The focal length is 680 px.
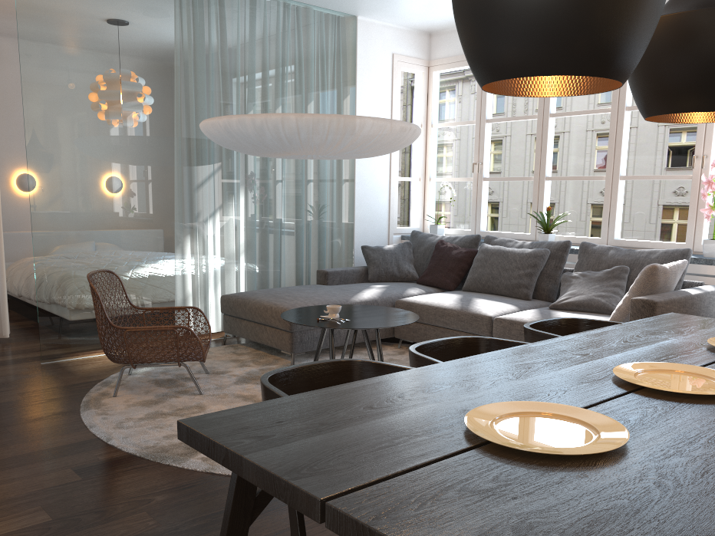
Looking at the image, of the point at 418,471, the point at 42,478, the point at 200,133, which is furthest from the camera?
the point at 200,133

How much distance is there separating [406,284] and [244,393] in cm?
228

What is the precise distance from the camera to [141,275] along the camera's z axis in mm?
5157

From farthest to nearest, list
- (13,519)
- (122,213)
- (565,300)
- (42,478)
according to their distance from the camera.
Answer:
1. (122,213)
2. (565,300)
3. (42,478)
4. (13,519)

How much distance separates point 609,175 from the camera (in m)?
5.53

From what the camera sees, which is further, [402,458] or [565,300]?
[565,300]

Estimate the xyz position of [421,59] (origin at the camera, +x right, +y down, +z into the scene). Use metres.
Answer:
(0.63, -2.05, 6.87)

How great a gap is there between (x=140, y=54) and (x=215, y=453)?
14.1 ft

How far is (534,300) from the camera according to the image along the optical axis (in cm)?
517

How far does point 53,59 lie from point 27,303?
9.36 ft

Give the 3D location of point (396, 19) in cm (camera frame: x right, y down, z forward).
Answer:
(36, -227, 641)

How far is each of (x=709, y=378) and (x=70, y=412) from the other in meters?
3.16

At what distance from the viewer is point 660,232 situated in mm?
57739

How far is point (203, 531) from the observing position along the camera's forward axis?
2.37 meters

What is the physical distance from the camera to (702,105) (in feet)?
5.61

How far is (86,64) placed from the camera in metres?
4.79

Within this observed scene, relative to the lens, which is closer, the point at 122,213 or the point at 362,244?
the point at 122,213

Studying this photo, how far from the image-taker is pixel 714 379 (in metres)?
1.94

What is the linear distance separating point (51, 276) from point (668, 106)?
4186 mm

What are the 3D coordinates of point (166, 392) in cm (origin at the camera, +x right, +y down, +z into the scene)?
(-115, 75, 404)

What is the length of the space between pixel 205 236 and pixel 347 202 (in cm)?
150

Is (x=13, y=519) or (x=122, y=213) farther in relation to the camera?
(x=122, y=213)

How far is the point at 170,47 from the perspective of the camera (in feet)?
17.0
